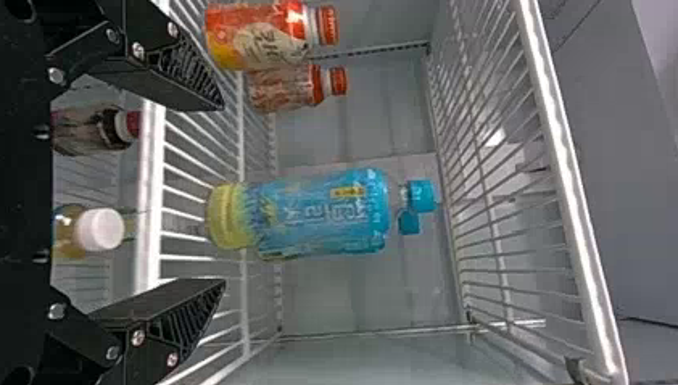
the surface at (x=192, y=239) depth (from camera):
293 millimetres
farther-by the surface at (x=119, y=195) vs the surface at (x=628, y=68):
193 millimetres
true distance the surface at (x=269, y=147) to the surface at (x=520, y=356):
450 millimetres
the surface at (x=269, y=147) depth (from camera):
583 millimetres
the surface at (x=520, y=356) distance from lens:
338 millimetres
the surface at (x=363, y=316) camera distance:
554 millimetres
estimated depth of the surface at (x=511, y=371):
292 millimetres
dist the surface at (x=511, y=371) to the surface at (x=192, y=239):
291 millimetres
